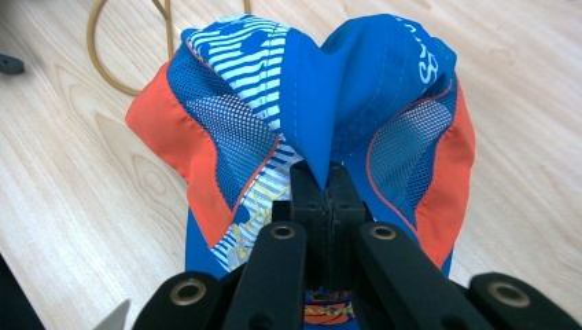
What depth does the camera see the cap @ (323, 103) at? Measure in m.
0.098 meters

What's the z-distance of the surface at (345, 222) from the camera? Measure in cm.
7.9 centimeters

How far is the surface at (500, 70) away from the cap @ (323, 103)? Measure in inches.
8.9 inches

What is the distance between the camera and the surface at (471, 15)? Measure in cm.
26.0 centimeters

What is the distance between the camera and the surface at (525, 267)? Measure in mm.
209 millimeters

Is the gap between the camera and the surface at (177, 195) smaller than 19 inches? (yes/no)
Yes

